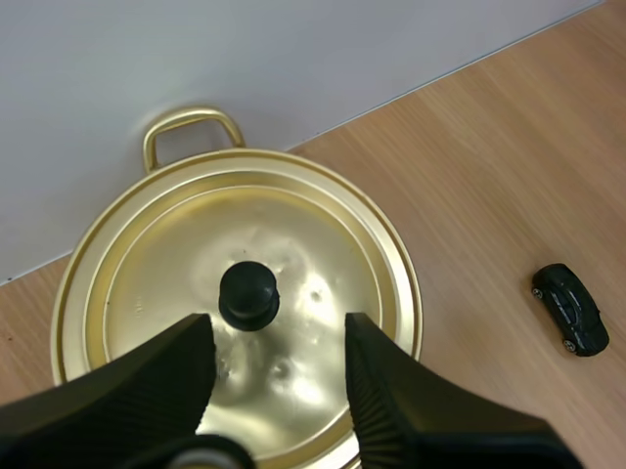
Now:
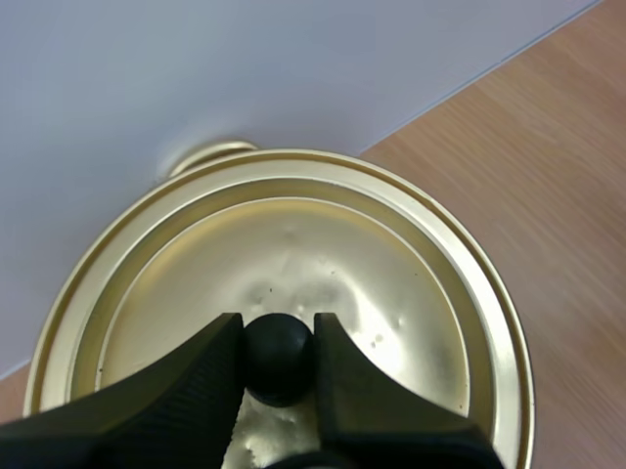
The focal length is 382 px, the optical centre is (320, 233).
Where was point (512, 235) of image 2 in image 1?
[432, 223]
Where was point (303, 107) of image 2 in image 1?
[270, 90]
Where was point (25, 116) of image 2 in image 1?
[34, 59]
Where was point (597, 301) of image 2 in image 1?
[490, 281]
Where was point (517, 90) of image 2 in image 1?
[449, 103]
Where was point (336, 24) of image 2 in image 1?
[307, 24]
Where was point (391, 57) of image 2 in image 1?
[348, 58]
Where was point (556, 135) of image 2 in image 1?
[475, 145]
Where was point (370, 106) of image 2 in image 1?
[326, 97]
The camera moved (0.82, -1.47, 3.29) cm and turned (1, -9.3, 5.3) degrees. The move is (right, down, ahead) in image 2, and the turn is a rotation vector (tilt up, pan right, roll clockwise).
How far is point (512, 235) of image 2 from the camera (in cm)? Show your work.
In image 1: (432, 223)
Lens distortion: small
Corrected for the turn = (432, 223) rotated by (-1, 9.3, -5.3) degrees = (502, 215)
Disparity in y = 215 - 235 = -20 px
Pixels from centre = 215 - 233 = -18 px
Depth = (focal length * move down - pixels from centre * move ahead) / disparity = (382 * (-1.47) - (-18) * 3.29) / (-20) = (-561.54 - (-59.22)) / (-20) = -502.32 / (-20) = 25.1 cm
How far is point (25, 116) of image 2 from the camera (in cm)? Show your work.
In image 1: (34, 59)
Lens distortion: small
Corrected for the turn = (34, 59) rotated by (-1, 9.3, -5.3) degrees = (110, 105)
Disparity in x = 110 - 25 = 85 px
Pixels from centre = 110 - 320 = -210 px
Depth = (focal length * move right - pixels from centre * move ahead) / disparity = (382 * 0.82 - (-210) * 3.29) / 85 = (313.24 - (-690.9)) / 85 = 1004.14 / 85 = 11.8 cm
